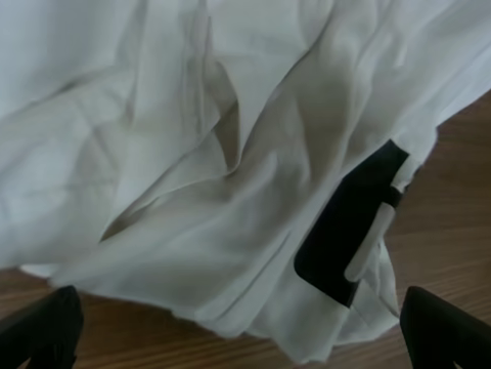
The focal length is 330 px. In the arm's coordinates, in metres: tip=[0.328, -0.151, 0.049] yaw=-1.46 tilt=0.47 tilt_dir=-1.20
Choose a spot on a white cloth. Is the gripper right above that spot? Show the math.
White cloth: at (167, 122)
Spot straight below the gripper: (188, 229)
Error right in the picture ≈ -0.004 m
Error up in the picture ≈ 0.044 m
Picture right, in the arm's axes = (cos(yaw), sin(yaw)) = (cos(-1.46), sin(-1.46)) = (0.111, -0.994)
Picture up, in the arm's axes = (-sin(yaw), cos(yaw)) = (0.994, 0.111)
Move = error right × picture right + error up × picture up = -0.004 × (0.111, -0.994) + 0.044 × (0.994, 0.111) = (0.043, 0.009) m
Target = tip + move = (0.328, -0.151) + (0.043, 0.009) = (0.371, -0.142) m
Length of the move = √(0.043² + 0.009²) = 0.044 m
Lined up (within 0.02 m)? 0.044 ≥ 0.02, so no
